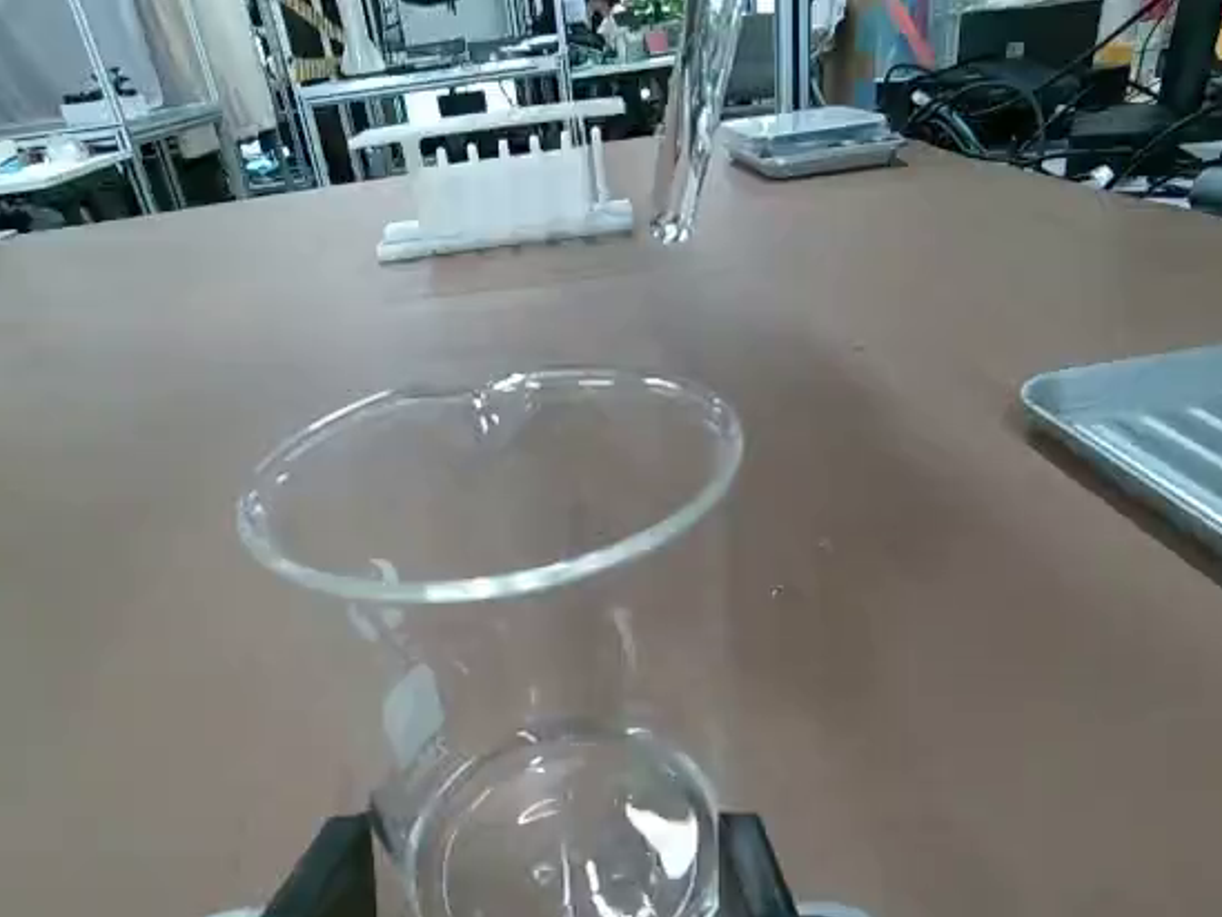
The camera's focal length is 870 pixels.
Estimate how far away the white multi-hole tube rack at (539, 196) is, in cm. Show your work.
Actual span ≈ 10.3 cm
Edges: (485, 114), (501, 246)
Apparent span = √((501 - 485)² + (246 - 114)²) = 133 px
Distance from the camera = focal length · actual span / apparent span = 870 · 10.3 / 133 = 67.4 cm
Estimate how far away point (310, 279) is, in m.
0.71
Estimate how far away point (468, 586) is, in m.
0.16
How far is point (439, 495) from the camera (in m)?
0.18
